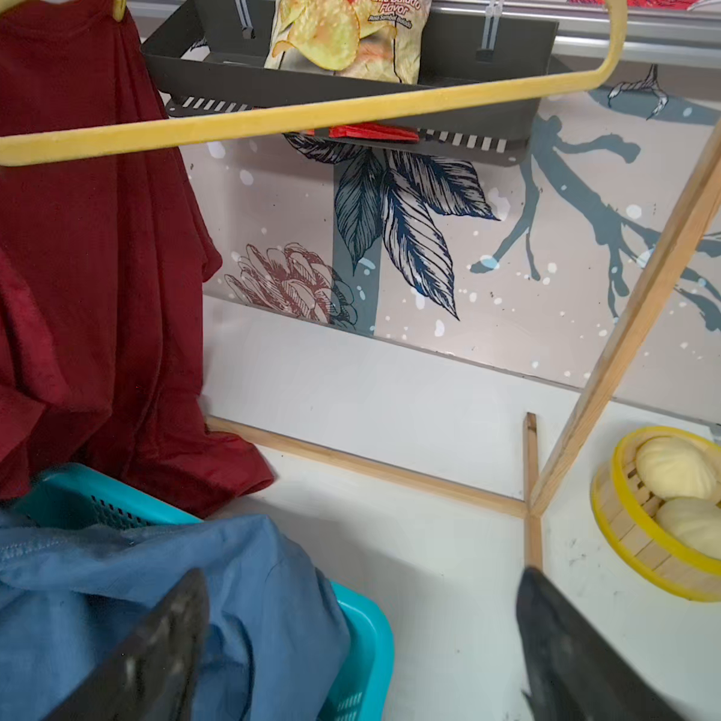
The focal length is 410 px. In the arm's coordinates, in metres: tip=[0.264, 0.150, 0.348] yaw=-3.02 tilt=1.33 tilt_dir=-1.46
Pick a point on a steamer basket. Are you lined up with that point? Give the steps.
Steamer basket: pixel (644, 536)
Going straight down, the gripper lands: below the image
Gap right in the image ≈ 0.306 m
Gap up in the image ≈ 0.168 m
Image right, in the arm's axes = (cos(yaw), sin(yaw)) = (cos(-3.02), sin(-3.02)) = (-0.993, -0.121)
Image up, in the arm's axes = (-sin(yaw), cos(yaw)) = (0.121, -0.993)
Move = gap right × image right + gap up × image up = 0.306 × (-0.993, -0.121) + 0.168 × (0.121, -0.993) = (-0.284, -0.204) m
Goal = tip + move = (0.264, 0.150) + (-0.284, -0.204) = (-0.020, -0.054) m
Distance to move = √((-0.284)² + (-0.204)²) = 0.350 m
Lined up (within 0.02 m)? 0.350 ≥ 0.02, so no
